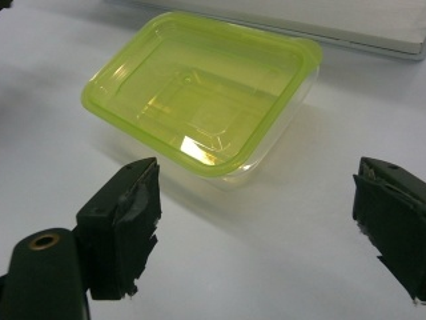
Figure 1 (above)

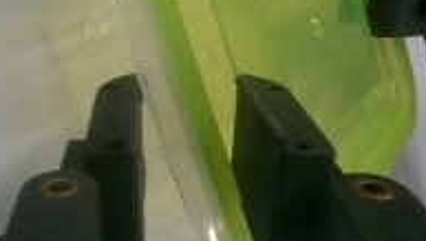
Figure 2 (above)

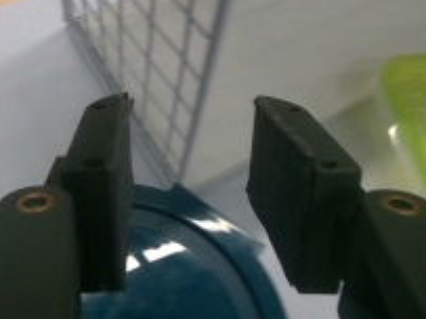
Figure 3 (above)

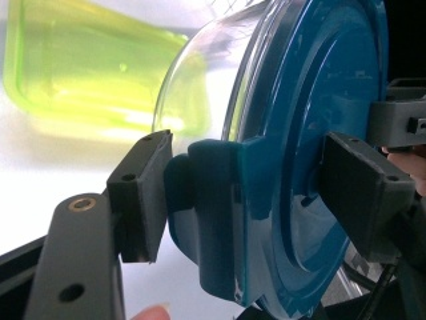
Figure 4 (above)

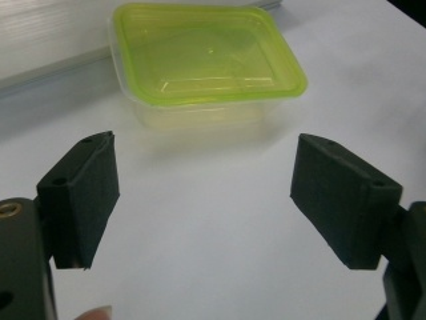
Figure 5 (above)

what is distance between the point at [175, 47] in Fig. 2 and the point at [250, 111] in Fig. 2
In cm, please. In the real scene, the point at [175, 47] in Fig. 2 and the point at [250, 111] in Fig. 2 are separated by 2.0 cm, point to point.
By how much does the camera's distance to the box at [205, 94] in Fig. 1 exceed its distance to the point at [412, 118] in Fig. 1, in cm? From the viewpoint, the box at [205, 94] in Fig. 1 is farther than the point at [412, 118] in Fig. 1 by approximately 5.9 cm.
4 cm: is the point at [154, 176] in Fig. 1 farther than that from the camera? Yes.
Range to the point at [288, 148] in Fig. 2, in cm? The depth at the point at [288, 148] in Fig. 2 is 7.8 cm.
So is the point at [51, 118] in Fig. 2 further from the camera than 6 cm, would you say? Yes.
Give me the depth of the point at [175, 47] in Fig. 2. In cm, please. The z-distance from the camera to the point at [175, 47] in Fig. 2 is 9.2 cm.
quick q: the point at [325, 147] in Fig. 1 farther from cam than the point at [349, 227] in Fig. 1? Yes.
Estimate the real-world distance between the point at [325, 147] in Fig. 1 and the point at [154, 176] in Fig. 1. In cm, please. A straight line from the point at [325, 147] in Fig. 1 to the point at [154, 176] in Fig. 1 would be 14.0 cm long.
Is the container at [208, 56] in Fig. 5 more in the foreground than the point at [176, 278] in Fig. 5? No.
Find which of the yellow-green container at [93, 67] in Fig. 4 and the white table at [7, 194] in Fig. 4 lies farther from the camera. When the yellow-green container at [93, 67] in Fig. 4 and the white table at [7, 194] in Fig. 4 are compared by camera distance, the farther is the yellow-green container.
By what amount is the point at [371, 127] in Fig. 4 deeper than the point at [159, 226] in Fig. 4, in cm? Taking the point at [159, 226] in Fig. 4 as the reference, the point at [371, 127] in Fig. 4 is farther away by 6.7 cm.
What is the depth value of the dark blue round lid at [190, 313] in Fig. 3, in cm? The dark blue round lid at [190, 313] in Fig. 3 sits 19.9 cm from the camera.
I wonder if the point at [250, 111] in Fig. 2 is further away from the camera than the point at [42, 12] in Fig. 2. No.
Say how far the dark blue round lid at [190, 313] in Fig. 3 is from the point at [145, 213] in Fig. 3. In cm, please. The straight-line distance between the dark blue round lid at [190, 313] in Fig. 3 and the point at [145, 213] in Fig. 3 is 4.8 cm.
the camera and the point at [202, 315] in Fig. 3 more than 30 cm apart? No.
